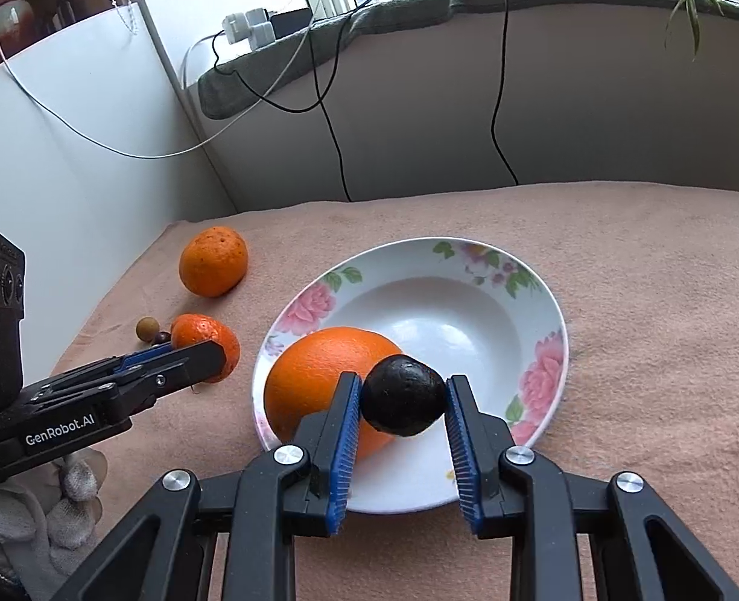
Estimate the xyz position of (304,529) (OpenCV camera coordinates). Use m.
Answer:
(-0.014, 0.047, 0.066)

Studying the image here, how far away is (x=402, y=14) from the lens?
1.102 feet

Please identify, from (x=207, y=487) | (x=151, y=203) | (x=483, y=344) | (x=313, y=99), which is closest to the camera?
(x=207, y=487)

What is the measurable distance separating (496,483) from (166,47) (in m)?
0.700

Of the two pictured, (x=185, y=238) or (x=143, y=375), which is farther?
(x=185, y=238)

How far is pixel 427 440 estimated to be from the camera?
0.584ft

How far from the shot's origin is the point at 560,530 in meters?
0.051

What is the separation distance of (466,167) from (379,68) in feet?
0.560

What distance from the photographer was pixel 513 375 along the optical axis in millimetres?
176

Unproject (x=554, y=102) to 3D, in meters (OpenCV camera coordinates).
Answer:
(0.211, -0.231, 0.348)

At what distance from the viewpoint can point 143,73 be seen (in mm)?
430

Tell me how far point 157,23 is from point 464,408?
0.696m

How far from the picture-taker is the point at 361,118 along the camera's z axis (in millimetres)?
447

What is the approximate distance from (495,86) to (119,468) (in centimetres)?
53.3

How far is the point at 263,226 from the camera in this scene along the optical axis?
408mm

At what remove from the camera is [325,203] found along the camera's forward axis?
40.2 centimetres

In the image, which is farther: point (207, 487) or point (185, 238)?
point (185, 238)

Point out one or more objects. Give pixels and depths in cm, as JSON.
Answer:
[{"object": "dark round fruit", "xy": [403, 403], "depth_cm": 10.8}, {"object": "large orange", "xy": [318, 375], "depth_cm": 14.8}, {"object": "floral bowl", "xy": [540, 332], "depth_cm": 17.6}, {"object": "pink-covered table", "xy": [667, 332], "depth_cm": 16.8}]
